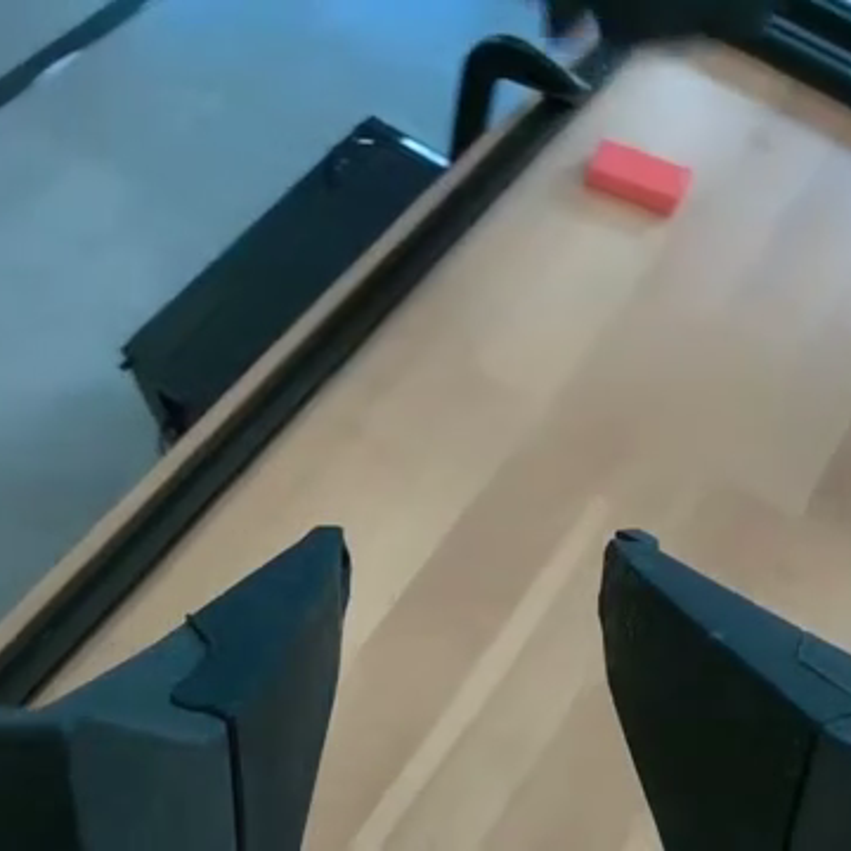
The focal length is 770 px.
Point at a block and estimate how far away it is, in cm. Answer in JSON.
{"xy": [634, 176], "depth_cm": 48.0}
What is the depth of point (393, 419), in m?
0.406
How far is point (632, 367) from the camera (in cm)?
43.2
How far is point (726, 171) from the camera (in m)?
0.503
